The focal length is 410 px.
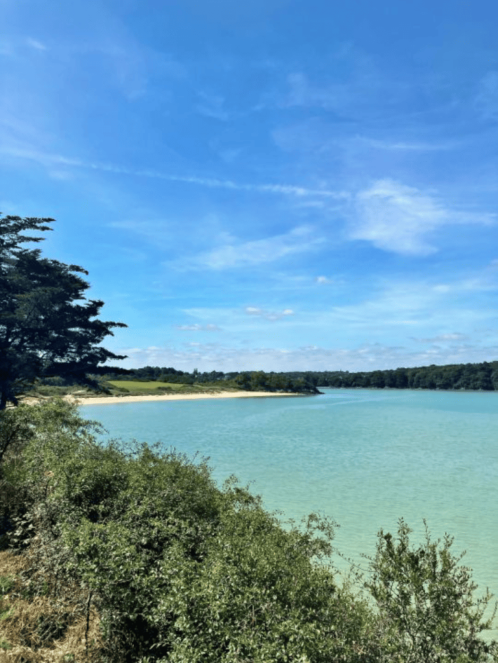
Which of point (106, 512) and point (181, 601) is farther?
point (106, 512)

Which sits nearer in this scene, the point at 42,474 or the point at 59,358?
the point at 42,474

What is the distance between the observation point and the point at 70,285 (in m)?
36.1

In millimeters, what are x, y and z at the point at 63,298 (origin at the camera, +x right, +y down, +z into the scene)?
(-15660, -2815, 34281)

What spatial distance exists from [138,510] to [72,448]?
5142 millimetres

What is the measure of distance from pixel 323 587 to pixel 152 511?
3.90 meters

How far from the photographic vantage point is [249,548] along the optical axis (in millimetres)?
6523

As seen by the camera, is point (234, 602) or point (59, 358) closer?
point (234, 602)

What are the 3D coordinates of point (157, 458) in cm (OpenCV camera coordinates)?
(-300, 417, 1330)

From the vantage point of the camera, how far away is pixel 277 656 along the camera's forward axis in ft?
14.6

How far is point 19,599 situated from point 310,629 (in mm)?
6366

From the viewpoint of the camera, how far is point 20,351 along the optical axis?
3269 cm

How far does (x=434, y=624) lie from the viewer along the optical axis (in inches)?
202

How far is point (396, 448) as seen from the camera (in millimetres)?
38188

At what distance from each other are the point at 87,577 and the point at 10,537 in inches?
243

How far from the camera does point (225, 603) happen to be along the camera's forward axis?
5176 mm

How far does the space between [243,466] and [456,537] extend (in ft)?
49.9

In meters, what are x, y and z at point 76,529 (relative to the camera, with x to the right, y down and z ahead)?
(-3.27, 3.74, 7.69)

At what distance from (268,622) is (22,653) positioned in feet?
14.6

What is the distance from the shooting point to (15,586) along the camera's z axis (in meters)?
8.49

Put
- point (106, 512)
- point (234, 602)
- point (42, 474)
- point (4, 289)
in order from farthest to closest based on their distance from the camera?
point (4, 289) > point (42, 474) > point (106, 512) > point (234, 602)

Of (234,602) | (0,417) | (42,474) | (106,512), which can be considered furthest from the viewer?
(0,417)

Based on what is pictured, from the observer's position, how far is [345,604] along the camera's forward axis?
18.6 ft
